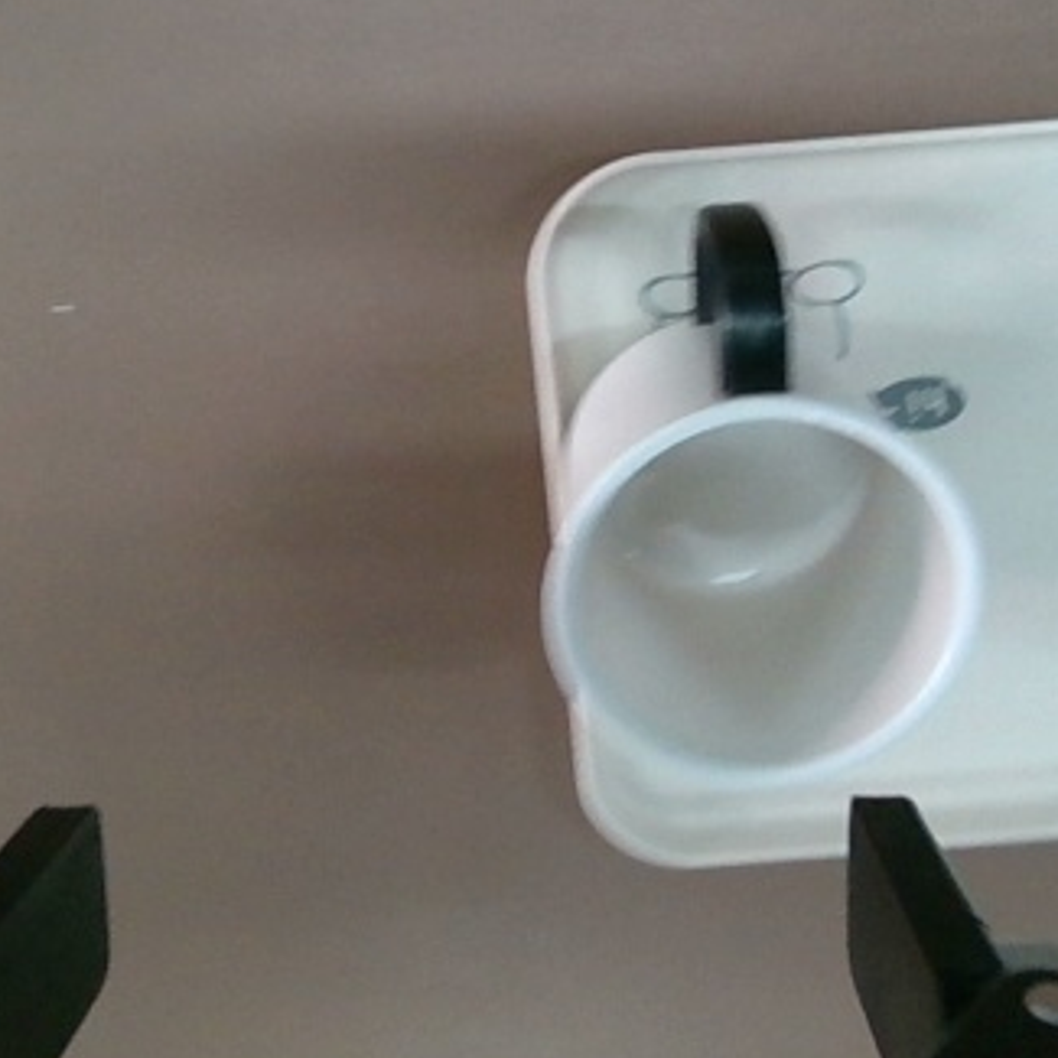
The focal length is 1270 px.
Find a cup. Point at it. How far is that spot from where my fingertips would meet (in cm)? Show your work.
Where the fingertips would meet: pixel (484, 829), depth ~ 16.4 cm
Cup: pixel (766, 558), depth ~ 36.6 cm
Forward = object depth - fingertip depth = 36.6 - 16.4 = 20.2 cm
Right of the fingertips ~ 6.9 cm
Down from the fingertips ~ -0.3 cm
Distance = sqrt(forward**2 + right**2 + down**2) = sqrt(20.2**2 + 6.9**2 + (-0.3)**2) = 21.3 cm
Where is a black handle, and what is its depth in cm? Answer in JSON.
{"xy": [730, 242], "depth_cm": 27.9}
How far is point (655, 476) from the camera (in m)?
0.357
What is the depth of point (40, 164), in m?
0.332
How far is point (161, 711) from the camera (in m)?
0.379
